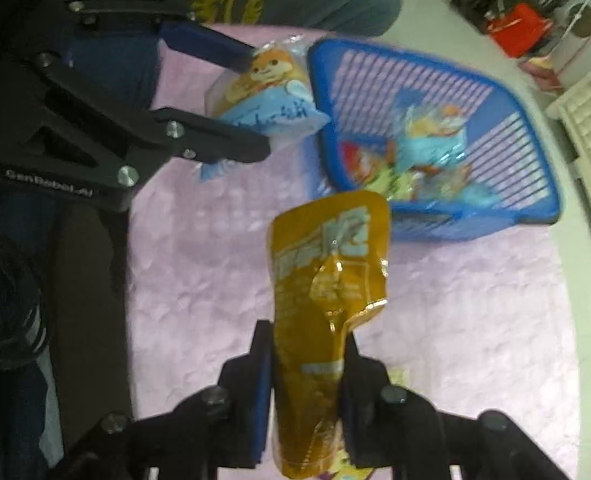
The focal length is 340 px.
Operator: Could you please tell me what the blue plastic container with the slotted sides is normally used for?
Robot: Holding or carrying items
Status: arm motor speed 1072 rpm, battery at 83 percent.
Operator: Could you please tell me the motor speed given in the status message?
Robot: 1072 rpm
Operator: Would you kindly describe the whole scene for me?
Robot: A black gripper at the bottom of the view holds a shiny golden-yellow packet over a pale pink quilted surface. Another black gripper at the upper left is by a blue and clear packet with an orange cartoon character on it. A blue plastic basket holding several colorful packets sits at the upper right, with a pale floor beyond it.
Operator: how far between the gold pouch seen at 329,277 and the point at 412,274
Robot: Approximately 0.233 m
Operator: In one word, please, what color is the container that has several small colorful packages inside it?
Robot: Blue
